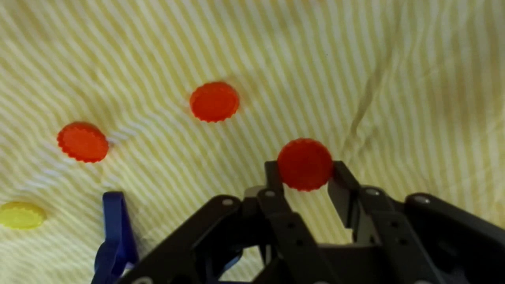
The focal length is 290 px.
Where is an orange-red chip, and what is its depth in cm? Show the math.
Location: (306, 159)
Opposite edges: (278, 170), (331, 158)
Apparent span = sqrt((331 - 278)^2 + (170 - 158)^2) = 54 px
Real span: about 2.8 cm
Distance from the camera = focal length * real span / apparent span = 290 * 2.8 / 54 = 15.0 cm
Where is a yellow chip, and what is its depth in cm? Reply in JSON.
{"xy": [22, 215], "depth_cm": 23.3}
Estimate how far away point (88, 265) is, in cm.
27.6
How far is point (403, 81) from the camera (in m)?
0.17
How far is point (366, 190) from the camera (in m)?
0.13
